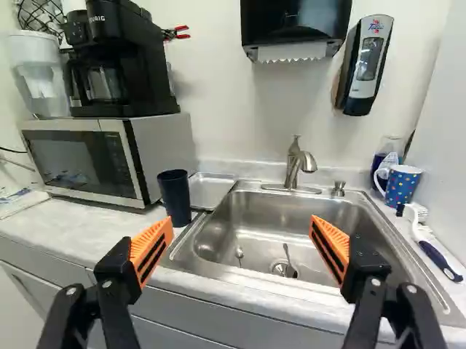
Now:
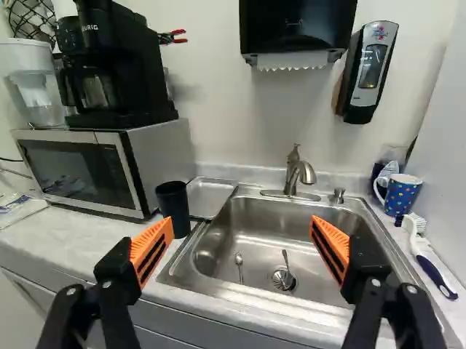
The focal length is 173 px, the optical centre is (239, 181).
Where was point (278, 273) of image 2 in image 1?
[279, 266]
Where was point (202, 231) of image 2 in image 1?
[202, 221]
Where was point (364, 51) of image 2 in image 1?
[361, 44]
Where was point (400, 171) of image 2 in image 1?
[400, 162]
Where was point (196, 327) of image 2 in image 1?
[197, 312]
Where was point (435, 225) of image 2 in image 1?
[436, 212]
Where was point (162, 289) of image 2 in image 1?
[163, 272]
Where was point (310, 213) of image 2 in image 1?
[311, 208]
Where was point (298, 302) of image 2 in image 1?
[299, 284]
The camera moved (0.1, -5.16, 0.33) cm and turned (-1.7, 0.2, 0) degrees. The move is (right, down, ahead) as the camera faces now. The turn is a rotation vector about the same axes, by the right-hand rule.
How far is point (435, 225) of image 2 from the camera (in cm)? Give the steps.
In image 1: (436, 212)
Lens distortion: too large to triangulate
Depth by eye ≈ 48.6 cm
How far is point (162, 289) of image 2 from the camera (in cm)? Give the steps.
In image 1: (163, 272)
Lens distortion: small
With the camera's turn undone = (163, 272) rotated by (1.7, -0.2, 0) degrees = (163, 266)
Disparity in y = 266 - 289 = -23 px
Pixels from centre = 266 - 181 = 85 px
Depth = (focal length * move down - pixels from centre * move ahead) / disparity = (173 * (-5.16) - 85 * 0.33) / (-23) = (-892.68 - 28.05) / (-23) = -920.73 / (-23) = 40.0 cm
